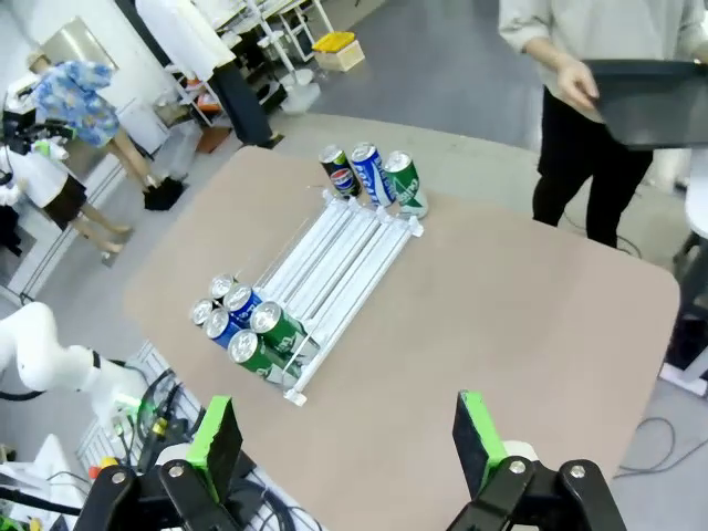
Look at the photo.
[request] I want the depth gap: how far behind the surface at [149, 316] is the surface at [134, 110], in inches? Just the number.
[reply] 92.8
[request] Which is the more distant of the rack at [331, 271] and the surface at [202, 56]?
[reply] surface at [202, 56]
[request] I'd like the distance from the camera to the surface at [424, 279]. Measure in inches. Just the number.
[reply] 26.4
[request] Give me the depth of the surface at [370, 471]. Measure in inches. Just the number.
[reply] 21.0
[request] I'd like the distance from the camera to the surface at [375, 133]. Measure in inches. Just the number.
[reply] 95.4
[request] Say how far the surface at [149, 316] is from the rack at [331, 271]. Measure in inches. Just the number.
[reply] 20.0
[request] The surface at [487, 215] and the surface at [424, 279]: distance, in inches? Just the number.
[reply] 6.5
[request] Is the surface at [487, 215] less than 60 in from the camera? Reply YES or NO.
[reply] YES
